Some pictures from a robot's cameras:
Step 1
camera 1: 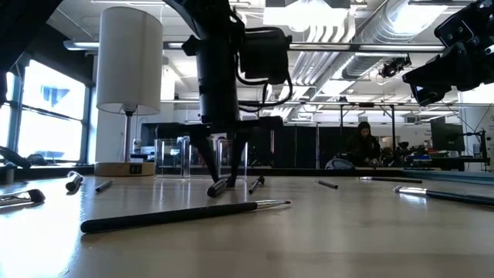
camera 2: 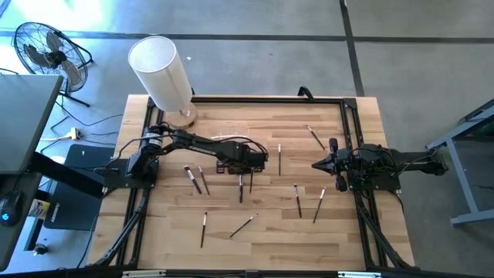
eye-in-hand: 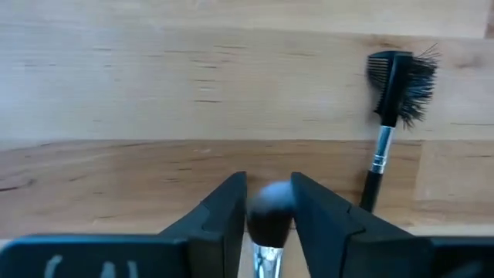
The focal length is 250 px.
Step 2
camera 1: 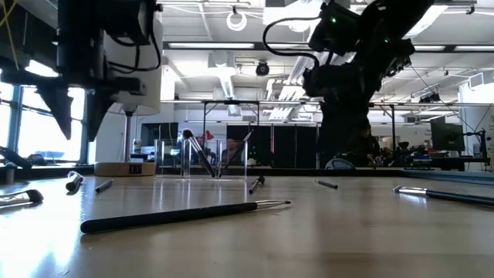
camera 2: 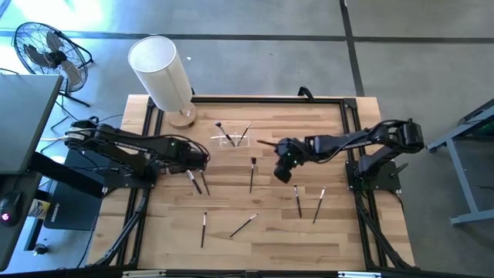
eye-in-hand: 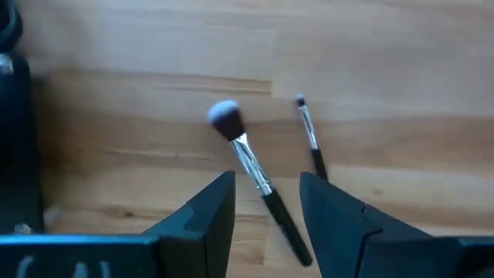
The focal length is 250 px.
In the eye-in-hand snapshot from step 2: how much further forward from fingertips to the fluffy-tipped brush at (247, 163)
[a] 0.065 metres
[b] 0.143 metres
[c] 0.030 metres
a
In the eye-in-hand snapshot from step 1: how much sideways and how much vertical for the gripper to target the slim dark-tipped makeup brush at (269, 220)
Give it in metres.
0.002 metres to the left, 0.008 metres down
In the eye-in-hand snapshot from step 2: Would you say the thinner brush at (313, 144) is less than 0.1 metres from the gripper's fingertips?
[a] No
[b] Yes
b
